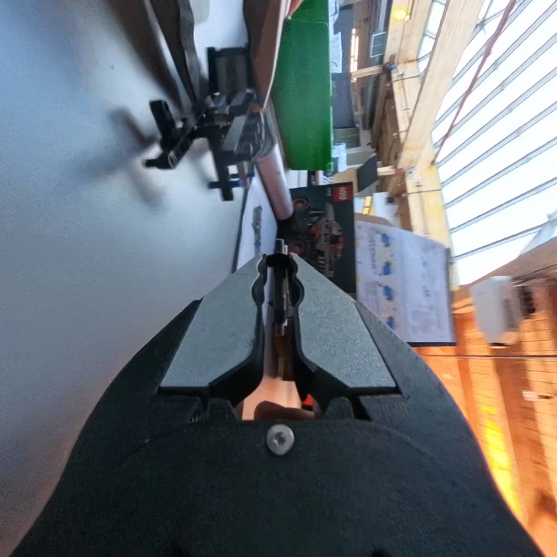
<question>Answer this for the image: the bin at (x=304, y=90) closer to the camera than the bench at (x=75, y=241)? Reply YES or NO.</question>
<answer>NO</answer>
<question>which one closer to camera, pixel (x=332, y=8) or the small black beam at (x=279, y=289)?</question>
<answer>the small black beam at (x=279, y=289)</answer>
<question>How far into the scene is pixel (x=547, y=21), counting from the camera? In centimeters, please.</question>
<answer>roughly 409.5 cm</answer>
